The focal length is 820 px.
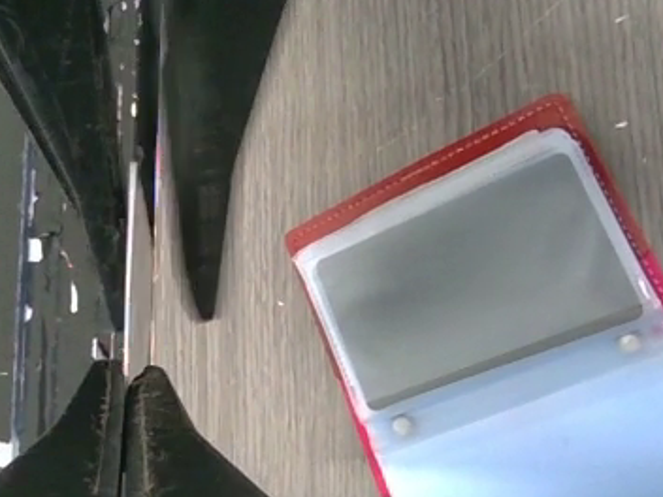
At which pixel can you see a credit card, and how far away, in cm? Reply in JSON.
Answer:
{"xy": [130, 247], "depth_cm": 15.5}

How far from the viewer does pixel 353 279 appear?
0.928 ft

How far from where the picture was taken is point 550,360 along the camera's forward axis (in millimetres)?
261

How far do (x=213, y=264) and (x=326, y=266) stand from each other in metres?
0.120

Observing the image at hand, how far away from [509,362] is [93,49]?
176 millimetres

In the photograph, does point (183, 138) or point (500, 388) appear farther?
point (500, 388)

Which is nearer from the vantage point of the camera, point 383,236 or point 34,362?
point 383,236

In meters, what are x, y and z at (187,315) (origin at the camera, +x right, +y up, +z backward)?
(-0.058, -0.027, -0.322)

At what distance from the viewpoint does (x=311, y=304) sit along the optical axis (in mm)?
290

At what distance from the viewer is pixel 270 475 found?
296mm

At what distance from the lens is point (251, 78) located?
0.144 m

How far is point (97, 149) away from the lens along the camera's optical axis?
14.1cm

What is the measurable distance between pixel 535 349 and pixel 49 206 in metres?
0.216

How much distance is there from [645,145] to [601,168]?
0.54 inches

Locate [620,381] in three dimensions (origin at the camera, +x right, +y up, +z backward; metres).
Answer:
(0.080, -0.038, -0.256)

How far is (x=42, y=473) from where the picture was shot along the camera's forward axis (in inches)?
3.41

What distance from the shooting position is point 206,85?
140 mm

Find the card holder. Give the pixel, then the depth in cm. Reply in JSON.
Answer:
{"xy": [537, 369], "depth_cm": 26.2}

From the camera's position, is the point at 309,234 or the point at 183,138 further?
the point at 309,234
